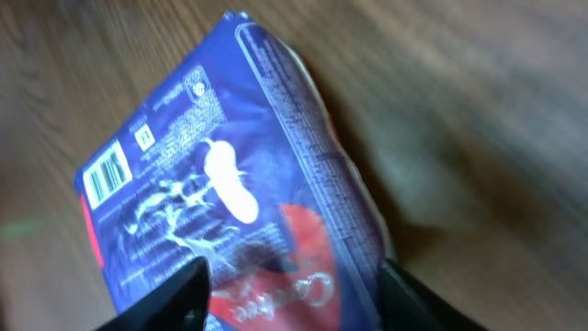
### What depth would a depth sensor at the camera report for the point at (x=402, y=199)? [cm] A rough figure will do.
13 centimeters

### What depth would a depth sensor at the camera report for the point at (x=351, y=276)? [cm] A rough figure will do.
8 centimeters

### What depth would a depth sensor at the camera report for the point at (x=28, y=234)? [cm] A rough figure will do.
28 centimeters

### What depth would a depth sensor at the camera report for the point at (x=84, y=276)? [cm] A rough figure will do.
24 centimeters

